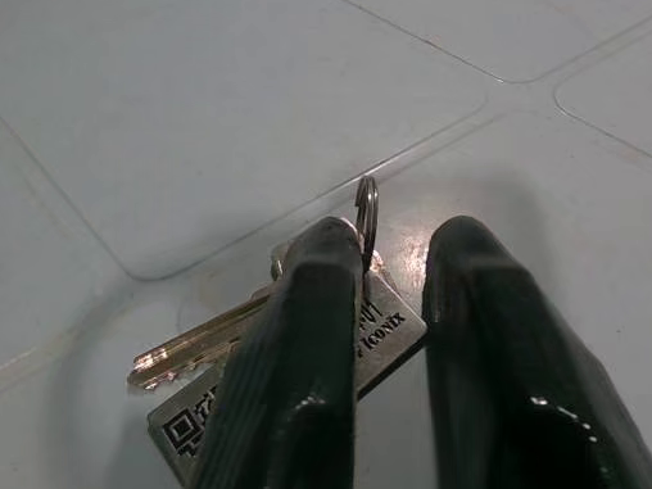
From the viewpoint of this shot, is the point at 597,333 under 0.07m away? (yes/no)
No

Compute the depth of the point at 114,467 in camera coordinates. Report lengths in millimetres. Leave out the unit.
85

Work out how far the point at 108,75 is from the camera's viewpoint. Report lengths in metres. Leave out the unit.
0.152

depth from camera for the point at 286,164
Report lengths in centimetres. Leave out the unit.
12.5

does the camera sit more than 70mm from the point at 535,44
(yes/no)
Yes

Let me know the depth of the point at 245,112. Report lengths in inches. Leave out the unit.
5.4

